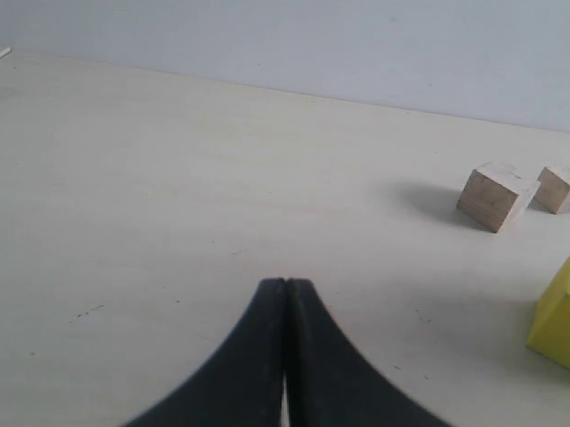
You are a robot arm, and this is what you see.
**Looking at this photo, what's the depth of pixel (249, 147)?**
20.5 in.

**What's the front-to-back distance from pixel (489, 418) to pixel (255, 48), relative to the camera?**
12.8 in.

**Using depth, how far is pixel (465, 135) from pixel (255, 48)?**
12.6 in.

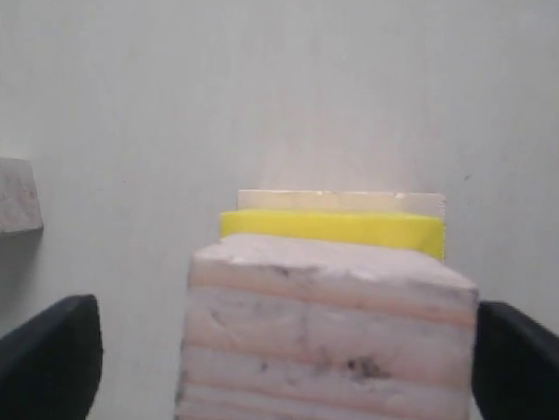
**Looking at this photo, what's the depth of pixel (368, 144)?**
10.8 in.

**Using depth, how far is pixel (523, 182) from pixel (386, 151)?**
2.8 in.

